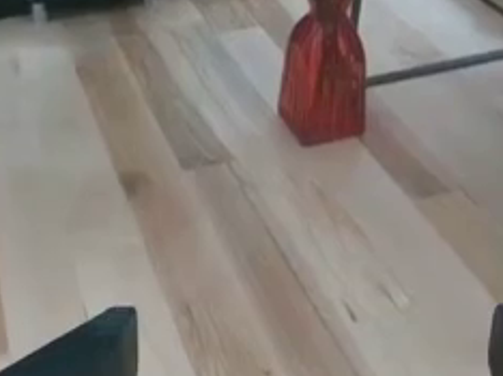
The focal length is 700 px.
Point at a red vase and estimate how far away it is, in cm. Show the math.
Location: (321, 108)
Opposite edges: (284, 63), (364, 63)
Size in the image = 364 - 284 = 80 px
Physical size: about 5.6 cm
Depth = focal length * physical size / size in the image = 700 * 5.6 / 80 = 49.0 cm
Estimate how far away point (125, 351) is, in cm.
9.7
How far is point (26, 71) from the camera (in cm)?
58.6
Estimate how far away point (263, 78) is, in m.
0.578
